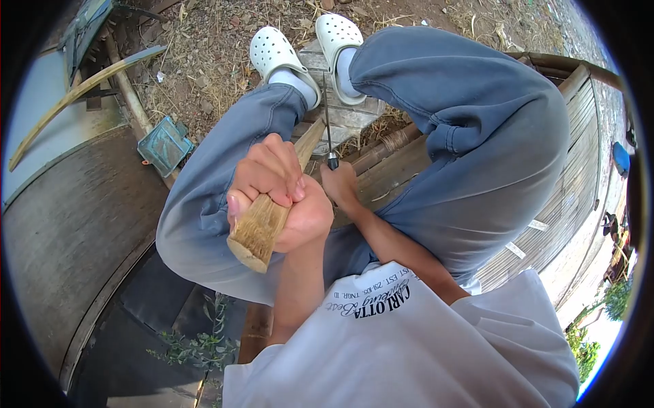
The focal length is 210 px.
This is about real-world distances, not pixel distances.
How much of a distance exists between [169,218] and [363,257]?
1.098 ft

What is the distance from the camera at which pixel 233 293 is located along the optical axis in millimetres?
306

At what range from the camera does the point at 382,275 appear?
28.9cm

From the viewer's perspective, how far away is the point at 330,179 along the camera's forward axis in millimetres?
410

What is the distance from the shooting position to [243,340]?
1.330ft

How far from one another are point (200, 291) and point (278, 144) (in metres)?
1.100

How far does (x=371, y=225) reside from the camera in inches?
13.88

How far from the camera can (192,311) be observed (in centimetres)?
78.7

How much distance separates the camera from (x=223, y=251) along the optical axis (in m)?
0.272

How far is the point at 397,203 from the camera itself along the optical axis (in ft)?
1.057

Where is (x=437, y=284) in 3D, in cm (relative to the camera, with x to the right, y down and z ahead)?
(15.7, 11.6, 24.2)

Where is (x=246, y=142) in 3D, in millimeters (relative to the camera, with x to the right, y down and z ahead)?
(-139, -105, 347)

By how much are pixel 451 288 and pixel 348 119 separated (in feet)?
1.542

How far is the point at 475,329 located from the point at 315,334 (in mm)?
187

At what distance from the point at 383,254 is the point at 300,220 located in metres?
0.229

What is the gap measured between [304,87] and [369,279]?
438 mm

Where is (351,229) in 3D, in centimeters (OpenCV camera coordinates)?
(5.1, 5.4, 39.1)

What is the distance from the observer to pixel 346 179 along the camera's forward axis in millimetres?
407
